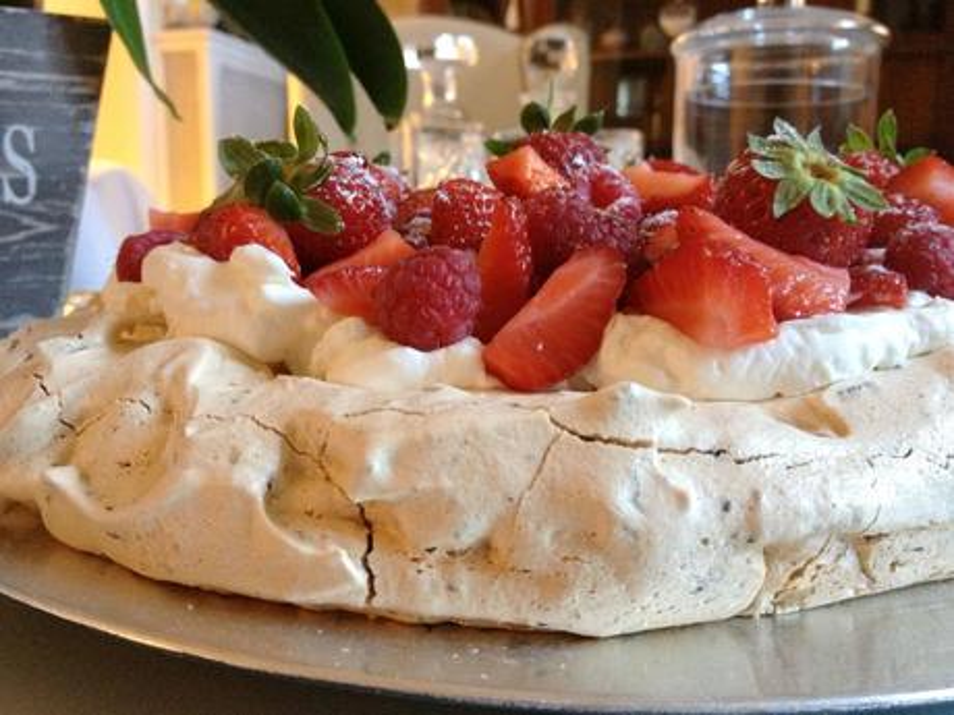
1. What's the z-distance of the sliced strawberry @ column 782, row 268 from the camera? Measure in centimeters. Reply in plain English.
The image puts the sliced strawberry @ column 782, row 268 at a depth of 36.4 centimeters.
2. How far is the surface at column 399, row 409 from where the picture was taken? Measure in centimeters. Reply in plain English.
From the lens, the surface at column 399, row 409 is about 33.2 centimeters away.
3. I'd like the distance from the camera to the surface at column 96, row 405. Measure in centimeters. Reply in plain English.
In camera coordinates, the surface at column 96, row 405 has a depth of 36.2 centimeters.
